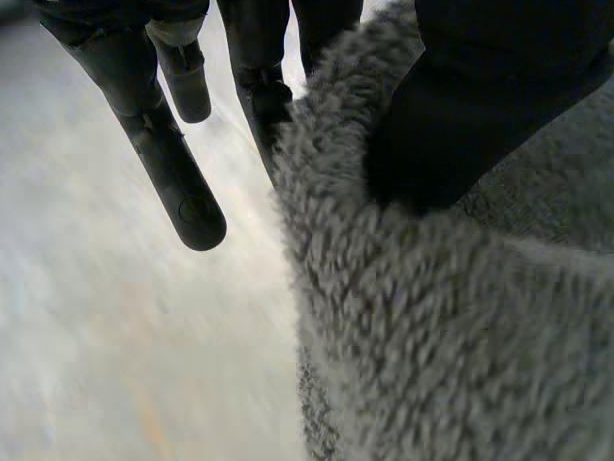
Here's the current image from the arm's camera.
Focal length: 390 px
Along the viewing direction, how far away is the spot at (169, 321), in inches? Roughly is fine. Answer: The camera is 21in from the spot at (169, 321).
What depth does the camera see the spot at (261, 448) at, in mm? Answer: 464mm, roughly.
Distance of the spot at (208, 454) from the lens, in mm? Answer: Roughly 470mm.
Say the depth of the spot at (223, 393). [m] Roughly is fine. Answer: Around 0.50m.
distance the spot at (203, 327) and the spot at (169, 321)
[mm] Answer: ~51mm
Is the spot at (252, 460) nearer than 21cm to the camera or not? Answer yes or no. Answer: no
